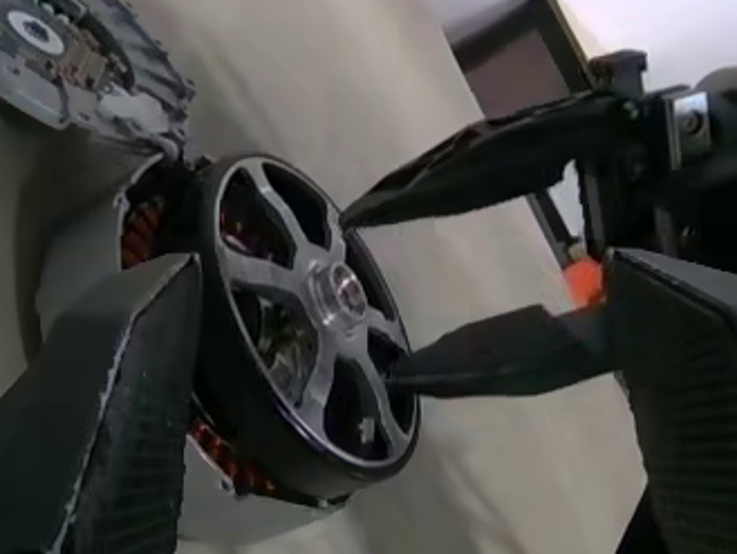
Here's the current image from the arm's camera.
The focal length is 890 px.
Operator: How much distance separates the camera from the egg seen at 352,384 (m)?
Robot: not in this picture
Operator: depth check: the rotor seen at 305,335 beyond pixel 131,434? Return a boolean.
Robot: true
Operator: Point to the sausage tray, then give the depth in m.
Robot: not in frame
